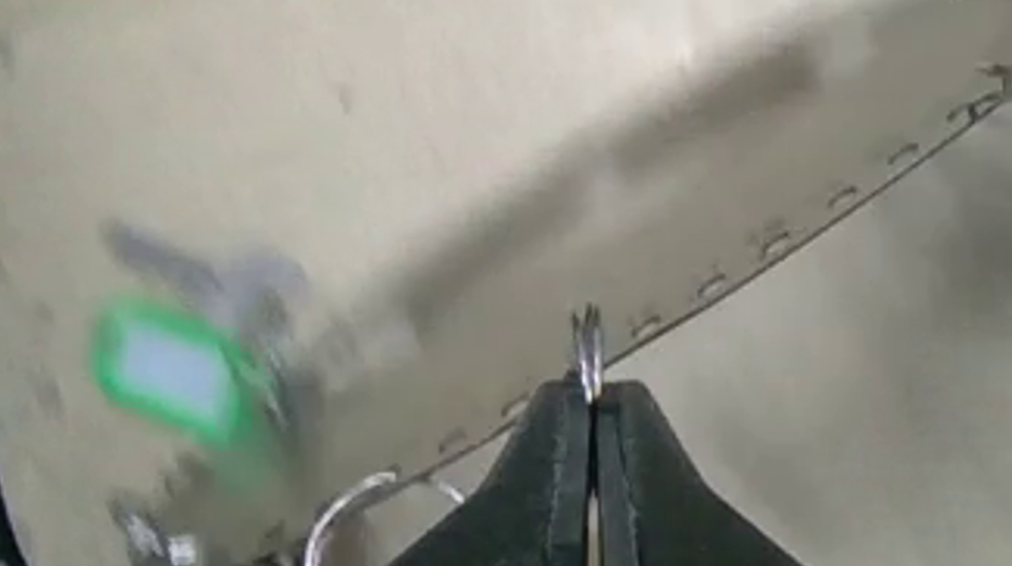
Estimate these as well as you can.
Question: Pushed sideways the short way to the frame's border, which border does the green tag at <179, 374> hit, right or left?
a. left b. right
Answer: a. left

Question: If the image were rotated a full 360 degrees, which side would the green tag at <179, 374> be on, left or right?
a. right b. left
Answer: b. left

